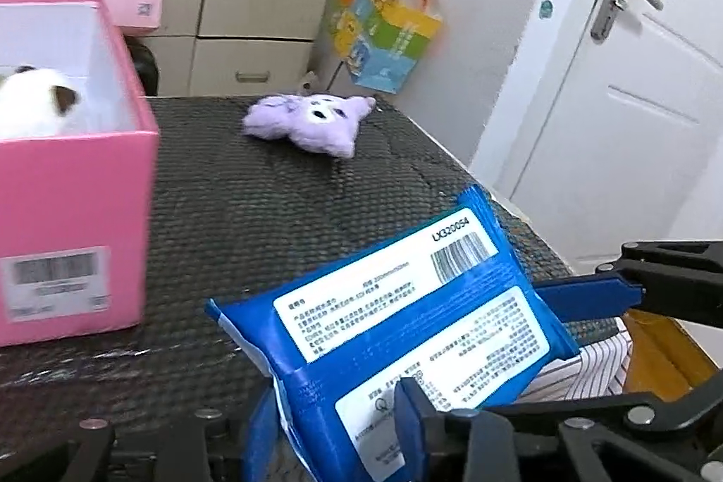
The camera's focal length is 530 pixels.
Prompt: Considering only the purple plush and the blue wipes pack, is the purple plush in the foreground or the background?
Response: the background

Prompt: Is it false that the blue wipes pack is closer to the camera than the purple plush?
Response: no

